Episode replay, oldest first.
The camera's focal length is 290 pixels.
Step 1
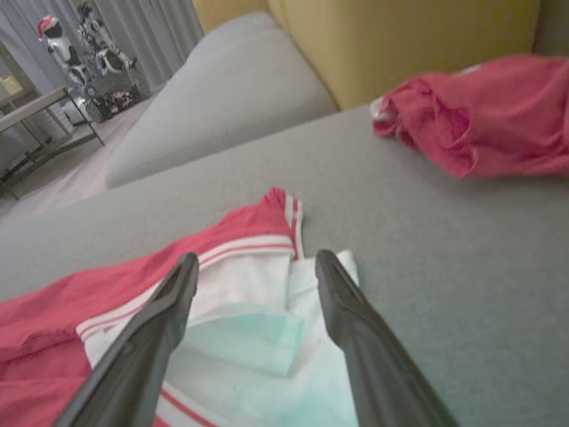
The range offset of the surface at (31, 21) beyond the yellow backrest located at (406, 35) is 2.41 m.
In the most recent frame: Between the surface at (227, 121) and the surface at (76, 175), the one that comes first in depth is the surface at (227, 121).
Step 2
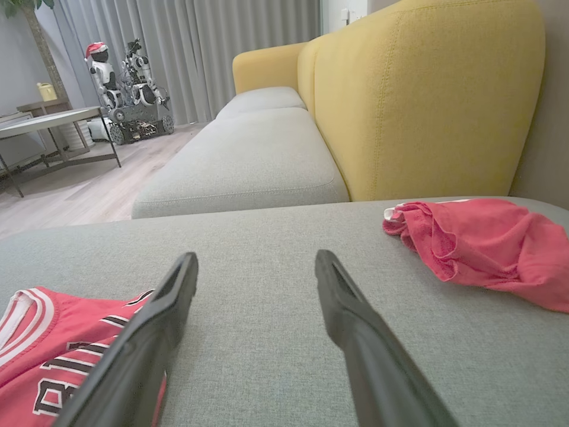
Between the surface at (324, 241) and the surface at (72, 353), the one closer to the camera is the surface at (72, 353).
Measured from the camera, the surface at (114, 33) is 3.28 m away.
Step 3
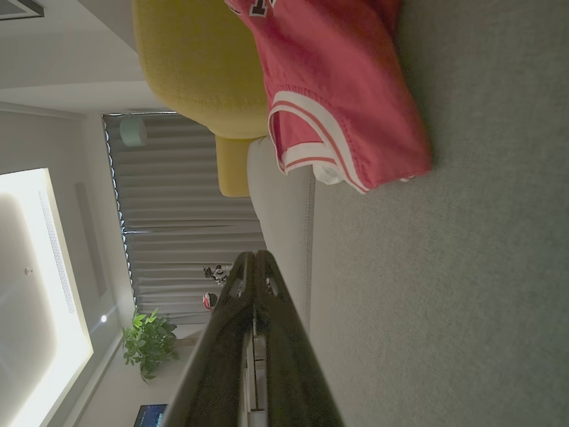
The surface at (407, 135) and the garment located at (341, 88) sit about 0.06 m from each other.
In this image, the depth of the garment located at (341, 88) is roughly 0.21 m.
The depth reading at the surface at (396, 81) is 0.18 m.
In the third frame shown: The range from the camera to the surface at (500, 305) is 0.14 m.
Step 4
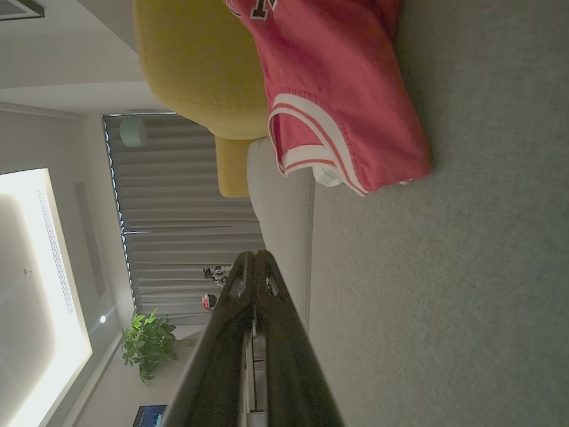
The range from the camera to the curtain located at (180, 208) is 3.87 m.
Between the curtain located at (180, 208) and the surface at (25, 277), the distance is 1.92 m.
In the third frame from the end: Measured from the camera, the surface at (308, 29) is 3.43 m away.
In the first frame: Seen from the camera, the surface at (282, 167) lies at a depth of 0.33 m.
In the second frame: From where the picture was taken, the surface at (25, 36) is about 2.68 m away.
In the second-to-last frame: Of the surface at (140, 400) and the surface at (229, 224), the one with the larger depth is the surface at (229, 224).
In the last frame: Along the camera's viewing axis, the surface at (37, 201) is 2.51 m out.
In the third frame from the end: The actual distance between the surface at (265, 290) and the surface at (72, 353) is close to 0.19 m.
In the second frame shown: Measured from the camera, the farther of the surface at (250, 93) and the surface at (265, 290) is the surface at (250, 93).
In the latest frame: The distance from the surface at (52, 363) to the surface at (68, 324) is 0.42 m.
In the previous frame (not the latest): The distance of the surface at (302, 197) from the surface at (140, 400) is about 3.36 m.
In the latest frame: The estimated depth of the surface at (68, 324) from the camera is 2.87 m.
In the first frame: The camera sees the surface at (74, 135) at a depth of 2.89 m.
